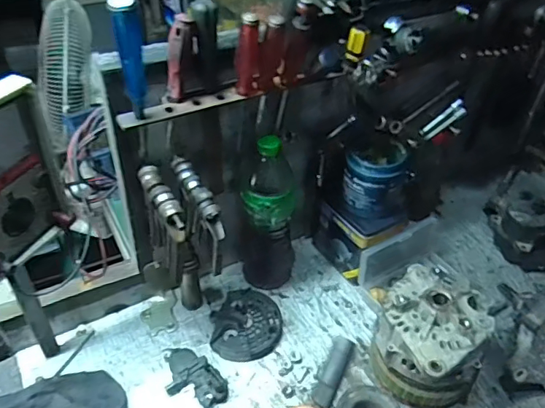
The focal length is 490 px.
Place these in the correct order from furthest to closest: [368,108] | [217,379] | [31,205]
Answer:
[368,108] → [217,379] → [31,205]

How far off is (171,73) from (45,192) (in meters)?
0.19

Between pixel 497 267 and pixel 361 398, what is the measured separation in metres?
0.41

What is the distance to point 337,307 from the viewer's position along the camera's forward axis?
31.04 inches

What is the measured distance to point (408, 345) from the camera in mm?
595

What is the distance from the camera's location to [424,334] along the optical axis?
605 mm

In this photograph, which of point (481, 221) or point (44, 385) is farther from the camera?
point (481, 221)

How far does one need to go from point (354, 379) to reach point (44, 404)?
0.42 m

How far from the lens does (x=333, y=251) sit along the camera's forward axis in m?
0.83

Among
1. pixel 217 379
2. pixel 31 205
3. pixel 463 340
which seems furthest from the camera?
pixel 217 379

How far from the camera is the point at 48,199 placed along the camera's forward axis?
1.761 feet

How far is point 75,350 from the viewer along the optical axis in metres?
0.71

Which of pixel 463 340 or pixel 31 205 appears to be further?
pixel 463 340

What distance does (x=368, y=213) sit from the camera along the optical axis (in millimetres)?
752

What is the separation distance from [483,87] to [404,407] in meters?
0.55

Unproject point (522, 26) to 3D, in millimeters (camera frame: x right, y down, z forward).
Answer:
(400, -284, 790)

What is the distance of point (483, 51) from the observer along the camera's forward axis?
2.562ft

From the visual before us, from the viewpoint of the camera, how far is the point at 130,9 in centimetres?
44.0

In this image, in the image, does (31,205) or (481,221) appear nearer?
(31,205)

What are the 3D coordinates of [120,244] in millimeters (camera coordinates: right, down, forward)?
(-222, 59, 724)

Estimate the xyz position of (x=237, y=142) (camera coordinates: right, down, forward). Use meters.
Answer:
(-0.047, -0.082, 0.661)

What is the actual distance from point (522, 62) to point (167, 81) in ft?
2.15

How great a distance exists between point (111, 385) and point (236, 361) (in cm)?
17.0
